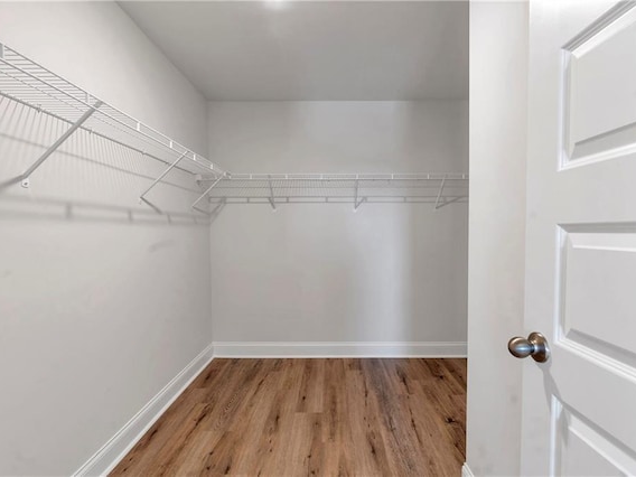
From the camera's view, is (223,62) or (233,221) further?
(233,221)

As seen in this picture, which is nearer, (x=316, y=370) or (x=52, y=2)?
(x=52, y=2)

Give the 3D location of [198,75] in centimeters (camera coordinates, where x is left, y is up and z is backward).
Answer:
(91, 124, -234)

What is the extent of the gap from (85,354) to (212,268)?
58.0 inches

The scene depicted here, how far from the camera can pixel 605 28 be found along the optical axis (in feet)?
1.75

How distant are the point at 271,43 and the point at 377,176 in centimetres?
135

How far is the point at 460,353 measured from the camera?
2771 mm

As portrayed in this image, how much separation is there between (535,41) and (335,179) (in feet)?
6.64

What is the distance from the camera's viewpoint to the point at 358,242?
110 inches

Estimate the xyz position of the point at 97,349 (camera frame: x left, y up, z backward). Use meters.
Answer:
(1.04, -0.53, -1.48)

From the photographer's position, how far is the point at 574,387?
1.93 ft

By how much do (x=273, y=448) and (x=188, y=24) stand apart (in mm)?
2422

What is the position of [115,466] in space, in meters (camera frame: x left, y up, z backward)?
(1.02, -1.15, -1.56)

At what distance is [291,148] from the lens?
2.78 meters

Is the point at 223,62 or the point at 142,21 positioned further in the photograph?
the point at 223,62

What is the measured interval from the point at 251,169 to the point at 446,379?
7.95 feet

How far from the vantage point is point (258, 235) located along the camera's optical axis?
111 inches

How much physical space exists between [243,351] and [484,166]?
2538 millimetres

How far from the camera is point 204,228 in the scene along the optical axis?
2.73 meters

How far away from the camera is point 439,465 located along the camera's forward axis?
151 centimetres

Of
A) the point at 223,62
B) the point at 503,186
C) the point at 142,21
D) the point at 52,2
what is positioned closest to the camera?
the point at 503,186

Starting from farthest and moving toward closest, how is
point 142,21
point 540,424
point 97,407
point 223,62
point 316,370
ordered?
point 316,370 → point 223,62 → point 142,21 → point 97,407 → point 540,424

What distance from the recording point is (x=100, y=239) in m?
1.50
